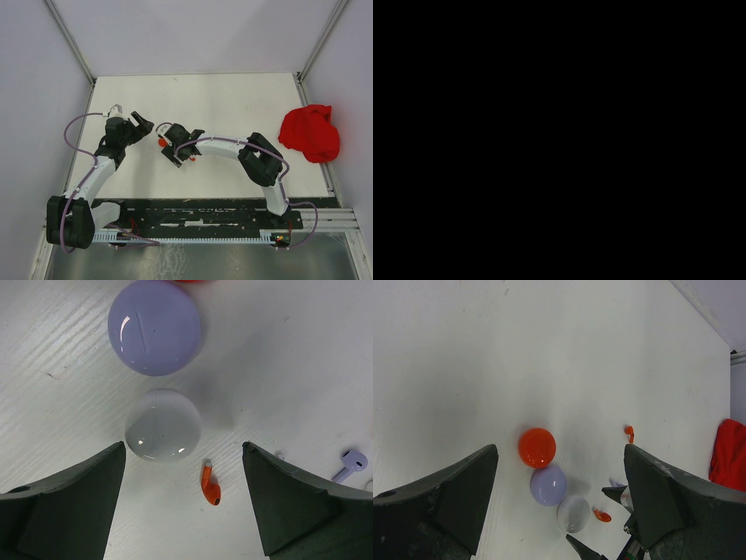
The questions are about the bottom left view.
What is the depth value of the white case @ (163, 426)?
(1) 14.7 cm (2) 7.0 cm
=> (1)
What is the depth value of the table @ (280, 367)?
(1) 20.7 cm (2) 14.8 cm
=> (2)
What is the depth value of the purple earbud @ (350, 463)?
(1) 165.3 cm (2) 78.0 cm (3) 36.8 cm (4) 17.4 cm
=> (4)
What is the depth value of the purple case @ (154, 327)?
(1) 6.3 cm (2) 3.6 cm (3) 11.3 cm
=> (3)
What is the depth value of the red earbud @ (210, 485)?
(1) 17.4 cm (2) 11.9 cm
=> (1)
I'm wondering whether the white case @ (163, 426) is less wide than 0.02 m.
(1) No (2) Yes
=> (1)
